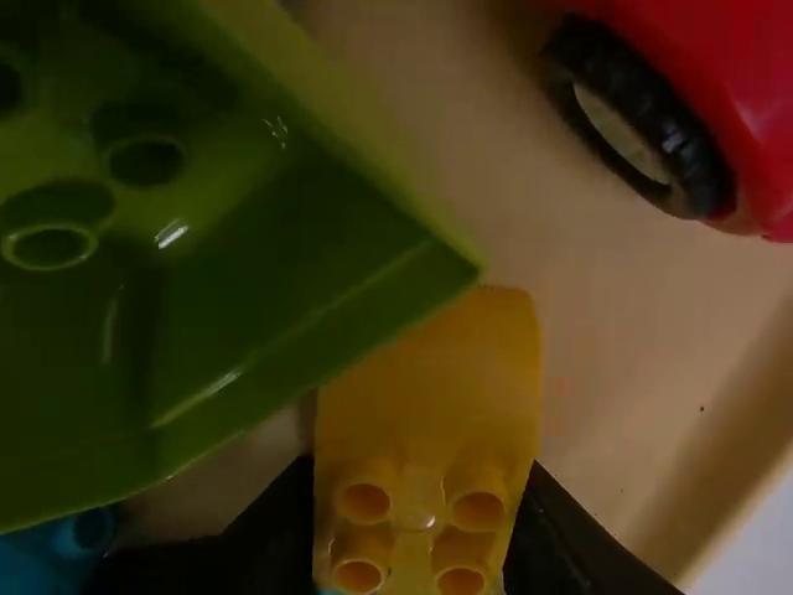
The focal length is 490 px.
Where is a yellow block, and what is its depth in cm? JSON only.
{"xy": [428, 408], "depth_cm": 6.8}
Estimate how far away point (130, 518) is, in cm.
10.3
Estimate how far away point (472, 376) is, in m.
0.068
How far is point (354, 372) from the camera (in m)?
0.068
